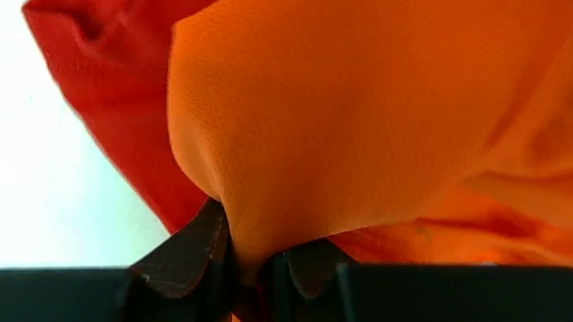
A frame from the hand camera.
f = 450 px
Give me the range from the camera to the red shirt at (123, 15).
13.5 cm

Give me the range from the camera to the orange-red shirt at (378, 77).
11.3 cm

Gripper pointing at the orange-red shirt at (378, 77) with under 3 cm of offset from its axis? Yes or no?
No

